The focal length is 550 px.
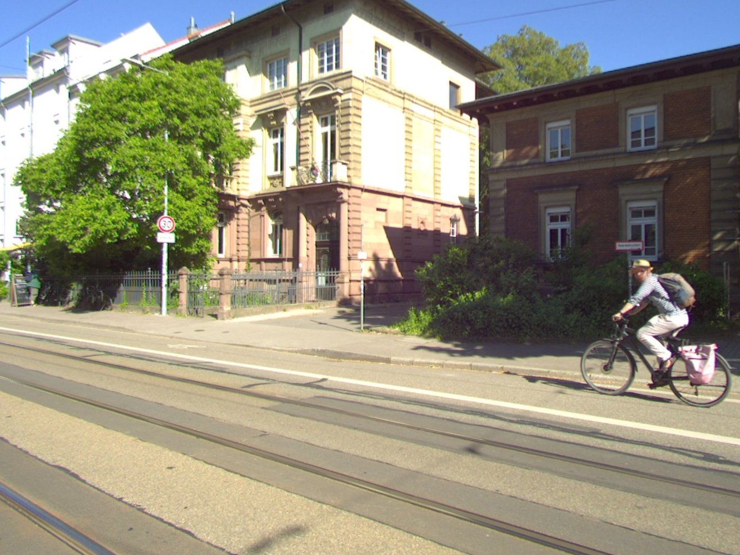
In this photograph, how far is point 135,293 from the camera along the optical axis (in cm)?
2705

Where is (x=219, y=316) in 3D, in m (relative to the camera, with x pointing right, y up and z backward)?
(-5.62, -1.40, -21.11)

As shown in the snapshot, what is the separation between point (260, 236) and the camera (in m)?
26.6

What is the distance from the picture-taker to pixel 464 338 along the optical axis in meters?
12.5

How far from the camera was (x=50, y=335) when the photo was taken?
664 inches

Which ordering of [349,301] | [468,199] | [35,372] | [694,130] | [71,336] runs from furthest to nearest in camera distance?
[468,199] → [349,301] → [71,336] → [694,130] → [35,372]

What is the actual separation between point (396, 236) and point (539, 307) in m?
13.0

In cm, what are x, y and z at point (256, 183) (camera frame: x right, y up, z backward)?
(-542, 440, -2676)

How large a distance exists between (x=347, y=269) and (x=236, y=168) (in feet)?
27.8

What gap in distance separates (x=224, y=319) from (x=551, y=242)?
1103cm

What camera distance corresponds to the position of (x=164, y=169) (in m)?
19.8

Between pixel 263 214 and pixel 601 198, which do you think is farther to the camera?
pixel 263 214

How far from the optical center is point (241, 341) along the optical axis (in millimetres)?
14890

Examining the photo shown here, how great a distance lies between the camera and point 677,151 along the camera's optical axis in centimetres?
1548

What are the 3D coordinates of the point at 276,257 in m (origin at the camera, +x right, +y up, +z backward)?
(-4.81, 1.00, -28.74)

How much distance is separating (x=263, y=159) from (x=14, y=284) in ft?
42.4

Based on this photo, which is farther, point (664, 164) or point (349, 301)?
point (349, 301)

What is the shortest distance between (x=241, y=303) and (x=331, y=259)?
4181 mm

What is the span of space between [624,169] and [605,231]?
6.23ft

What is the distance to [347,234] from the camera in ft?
74.3

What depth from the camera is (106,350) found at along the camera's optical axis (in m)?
12.7

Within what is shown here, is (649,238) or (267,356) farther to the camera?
(649,238)

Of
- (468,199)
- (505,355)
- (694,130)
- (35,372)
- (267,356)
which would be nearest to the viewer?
(35,372)
